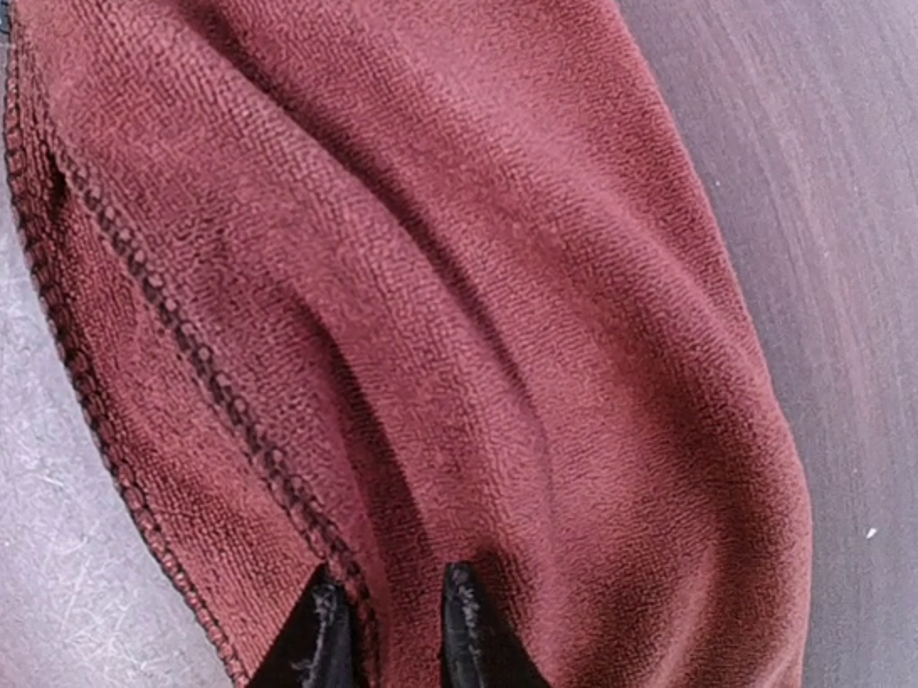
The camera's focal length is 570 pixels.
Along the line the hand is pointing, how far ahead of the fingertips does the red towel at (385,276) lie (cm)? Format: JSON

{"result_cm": 3.0}

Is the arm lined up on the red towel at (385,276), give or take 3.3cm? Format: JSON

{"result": false}

